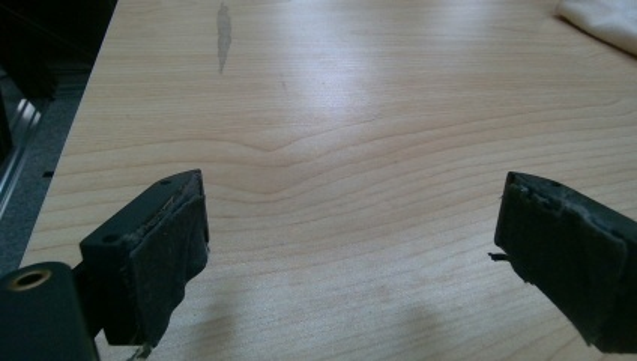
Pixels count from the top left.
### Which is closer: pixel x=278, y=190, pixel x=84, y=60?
Measured from the camera, the closer of pixel x=278, y=190 and pixel x=84, y=60 is pixel x=278, y=190.

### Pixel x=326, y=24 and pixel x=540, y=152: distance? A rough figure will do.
Pixel x=326, y=24 and pixel x=540, y=152 sit about 16 cm from each other.

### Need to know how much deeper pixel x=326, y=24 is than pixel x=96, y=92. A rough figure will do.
The depth gap between pixel x=96, y=92 and the farther pixel x=326, y=24 is 7 cm.

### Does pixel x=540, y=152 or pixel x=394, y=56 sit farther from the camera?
Between pixel x=540, y=152 and pixel x=394, y=56, the greater distance from the camera belongs to pixel x=394, y=56.

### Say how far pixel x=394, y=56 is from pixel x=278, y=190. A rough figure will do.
The actual distance between pixel x=394, y=56 and pixel x=278, y=190 is close to 13 cm.

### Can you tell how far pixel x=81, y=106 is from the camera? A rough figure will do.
Pixel x=81, y=106 sits 15 cm from the camera.

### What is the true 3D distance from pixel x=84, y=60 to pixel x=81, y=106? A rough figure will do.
Taking depth into account, pixel x=84, y=60 and pixel x=81, y=106 are 119 cm apart.

